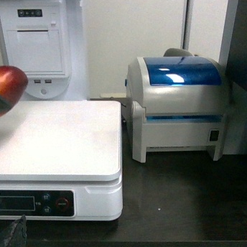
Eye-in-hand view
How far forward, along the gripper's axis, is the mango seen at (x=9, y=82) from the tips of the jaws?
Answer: Depth-wise, along the approach, the mango seen at (x=9, y=82) lies in front of the fingers by 31.4 centimeters.
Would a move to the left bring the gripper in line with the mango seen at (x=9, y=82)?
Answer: Yes.
